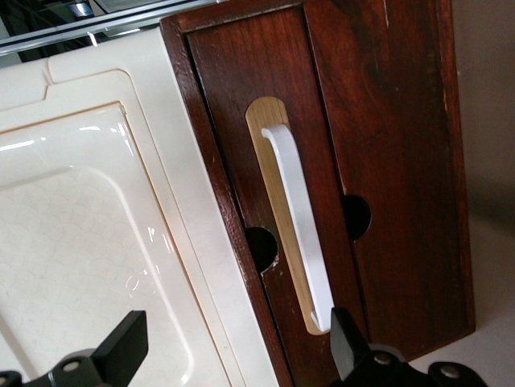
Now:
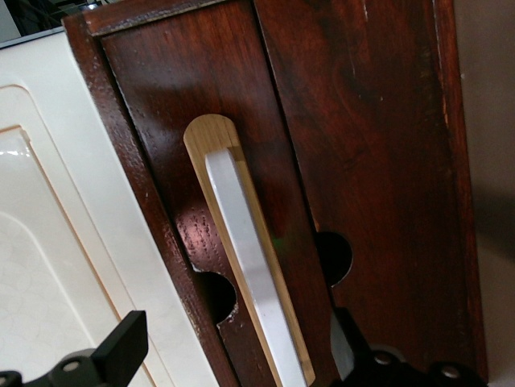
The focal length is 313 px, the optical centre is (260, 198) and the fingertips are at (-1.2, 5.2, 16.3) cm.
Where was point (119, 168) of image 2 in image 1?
[193, 137]
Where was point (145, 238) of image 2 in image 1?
[208, 195]
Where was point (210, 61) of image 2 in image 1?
[268, 55]
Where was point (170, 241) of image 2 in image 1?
[228, 199]
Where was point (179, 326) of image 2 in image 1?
[230, 272]
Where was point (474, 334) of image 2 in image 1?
[465, 288]
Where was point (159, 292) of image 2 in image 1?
[216, 242]
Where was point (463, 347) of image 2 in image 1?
[456, 297]
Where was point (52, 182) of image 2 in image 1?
[140, 148]
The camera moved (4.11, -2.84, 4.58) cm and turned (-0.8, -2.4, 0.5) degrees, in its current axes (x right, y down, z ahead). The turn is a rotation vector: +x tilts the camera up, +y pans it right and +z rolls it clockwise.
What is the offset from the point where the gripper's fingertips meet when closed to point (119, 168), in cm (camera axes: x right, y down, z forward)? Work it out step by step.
In image 1: (193, 137)
Lens distortion: small
With the camera's turn undone = (193, 137) rotated by (0.8, 2.4, -0.5) degrees = (206, 133)
Parallax in x = 206 - 119 = 87 px
Pixels from centre = 206 - 260 = -54 px
Depth = (focal length · move right - pixels from centre · move ahead) / parallax = (313 · 4.11 - (-54) · 4.58) / 87 = (1286.43 - (-247.32)) / 87 = 1533.75 / 87 = 17.6 cm
Right of the camera = (x - centre x) · depth / focal length = (119 - 260) · 17.6 / 313 = -7.9 cm
Down from the camera = (y - centre y) · depth / focal length = (168 - 198) · 17.6 / 313 = -1.7 cm
From the fingertips = (right, down, depth) - fingertips = (-7.9, -1.7, 17.6) - (-1.2, 5.2, 16.3) = (-6.7, -6.9, 1.3) cm
Would the fingertips close on that exact spot? no
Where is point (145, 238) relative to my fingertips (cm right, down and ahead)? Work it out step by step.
In image 1: (208, 195)
Lens distortion: small
With the camera's turn undone = (208, 195) rotated by (0.8, 2.4, -0.5) degrees = (221, 191)
Parallax in x = 221 - 145 = 76 px
Pixels from centre = 221 - 260 = -39 px
Depth = (focal length · move right - pixels from centre · move ahead) / parallax = (313 · 4.11 - (-39) · 4.58) / 76 = (1286.43 - (-178.62)) / 76 = 1465.05 / 76 = 19.3 cm
Right of the camera = (x - centre x) · depth / focal length = (145 - 260) · 19.3 / 313 = -7.1 cm
Down from the camera = (y - centre y) · depth / focal length = (238 - 198) · 19.3 / 313 = 2.5 cm
From the fingertips = (right, down, depth) - fingertips = (-7.1, 2.5, 19.3) - (-1.2, 5.2, 16.3) = (-5.9, -2.7, 3.0) cm
Would the fingertips close on that exact spot? no
